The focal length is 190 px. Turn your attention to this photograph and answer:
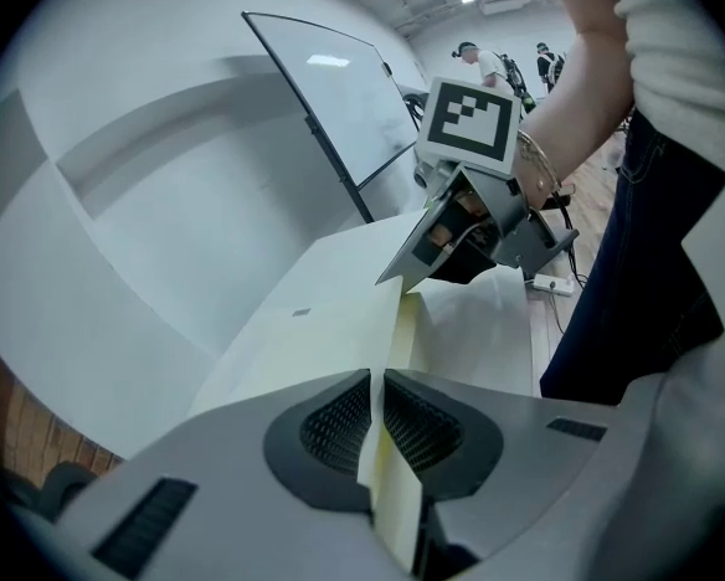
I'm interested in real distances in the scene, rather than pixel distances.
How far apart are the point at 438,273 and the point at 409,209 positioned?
171.6 cm

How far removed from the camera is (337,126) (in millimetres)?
569

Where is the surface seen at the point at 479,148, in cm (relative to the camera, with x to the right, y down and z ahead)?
(7.0, -8.6, 8.3)

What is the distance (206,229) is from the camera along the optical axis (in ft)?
1.726

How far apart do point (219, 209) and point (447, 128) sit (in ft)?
2.500

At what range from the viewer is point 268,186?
686 millimetres

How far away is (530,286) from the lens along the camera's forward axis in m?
0.841

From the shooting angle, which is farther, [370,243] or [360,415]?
[370,243]

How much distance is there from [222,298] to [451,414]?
74.3 cm

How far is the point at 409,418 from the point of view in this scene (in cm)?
8.2

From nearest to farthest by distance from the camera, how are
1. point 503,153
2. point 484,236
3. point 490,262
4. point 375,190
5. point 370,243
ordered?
point 503,153 < point 484,236 < point 490,262 < point 370,243 < point 375,190

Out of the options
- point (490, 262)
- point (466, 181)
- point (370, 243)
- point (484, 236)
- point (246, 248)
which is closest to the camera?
point (466, 181)

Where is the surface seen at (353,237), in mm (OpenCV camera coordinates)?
(-27, -150, 517)

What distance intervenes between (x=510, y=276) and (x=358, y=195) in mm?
616

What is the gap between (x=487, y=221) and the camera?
0.398 ft

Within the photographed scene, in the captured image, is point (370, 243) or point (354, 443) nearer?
point (354, 443)

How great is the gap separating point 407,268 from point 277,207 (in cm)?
77.8

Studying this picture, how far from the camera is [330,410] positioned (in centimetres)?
7.2

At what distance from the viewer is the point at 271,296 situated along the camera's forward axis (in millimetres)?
531

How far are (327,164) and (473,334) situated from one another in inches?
43.30

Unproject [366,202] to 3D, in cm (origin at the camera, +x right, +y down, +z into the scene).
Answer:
(2.5, -58.7, 117.2)

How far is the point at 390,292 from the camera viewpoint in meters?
0.160

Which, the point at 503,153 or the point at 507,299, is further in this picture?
the point at 507,299
